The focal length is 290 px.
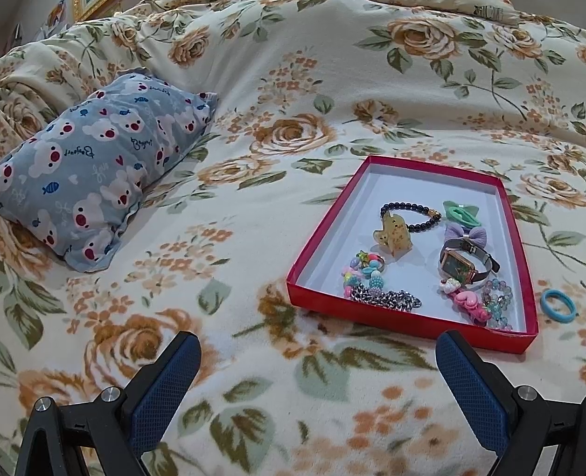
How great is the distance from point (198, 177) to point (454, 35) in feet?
2.234

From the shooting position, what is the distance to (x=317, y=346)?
221mm

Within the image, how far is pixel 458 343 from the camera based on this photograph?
8.8 centimetres

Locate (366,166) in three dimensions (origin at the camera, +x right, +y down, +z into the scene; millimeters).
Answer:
(112, -110, 422)

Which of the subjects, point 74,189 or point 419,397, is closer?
point 419,397

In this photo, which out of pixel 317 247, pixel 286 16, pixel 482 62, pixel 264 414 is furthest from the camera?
pixel 286 16

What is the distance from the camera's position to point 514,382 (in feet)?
0.457

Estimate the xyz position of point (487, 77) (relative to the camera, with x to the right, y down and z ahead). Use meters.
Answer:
(0.441, -0.387, 0.479)

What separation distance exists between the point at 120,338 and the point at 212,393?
143 mm

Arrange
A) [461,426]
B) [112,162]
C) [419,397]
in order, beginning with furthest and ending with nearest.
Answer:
[112,162] → [419,397] → [461,426]

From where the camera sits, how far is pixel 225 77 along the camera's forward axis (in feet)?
2.152

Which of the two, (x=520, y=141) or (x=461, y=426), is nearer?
(x=461, y=426)

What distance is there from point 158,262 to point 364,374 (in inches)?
12.16

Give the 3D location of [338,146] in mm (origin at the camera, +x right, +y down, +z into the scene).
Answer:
(91, -191, 569)

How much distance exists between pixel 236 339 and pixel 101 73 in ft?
2.595

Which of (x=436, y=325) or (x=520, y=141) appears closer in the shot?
(x=436, y=325)

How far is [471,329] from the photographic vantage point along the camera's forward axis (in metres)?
0.170

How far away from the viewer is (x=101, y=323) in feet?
0.952

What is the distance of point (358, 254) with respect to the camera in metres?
0.275

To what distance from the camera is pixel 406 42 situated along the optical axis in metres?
0.507

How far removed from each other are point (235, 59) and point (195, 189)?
373mm

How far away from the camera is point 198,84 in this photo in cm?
68.9

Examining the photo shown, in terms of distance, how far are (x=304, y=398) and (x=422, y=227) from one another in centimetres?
23.0
